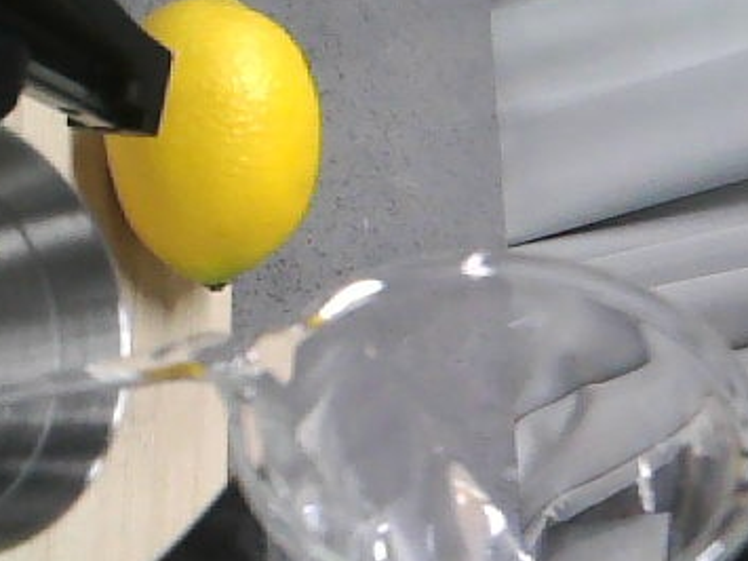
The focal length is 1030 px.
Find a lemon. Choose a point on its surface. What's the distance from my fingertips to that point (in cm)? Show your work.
Where the fingertips would meet: pixel (504, 536), depth ~ 11.7 cm
Lemon: pixel (218, 188), depth ~ 29.2 cm
Ahead = object depth - fingertip depth = 29.2 - 11.7 = 17.5 cm
Right of the fingertips ~ -8.0 cm
Down from the fingertips ~ -5.1 cm
Total distance = sqrt(ahead**2 + right**2 + down**2) = sqrt(17.5**2 + (-8.0)**2 + (-5.1)**2) = 19.9 cm
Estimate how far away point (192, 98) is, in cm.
28.8
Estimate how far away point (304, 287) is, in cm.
45.4
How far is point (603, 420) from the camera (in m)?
0.123
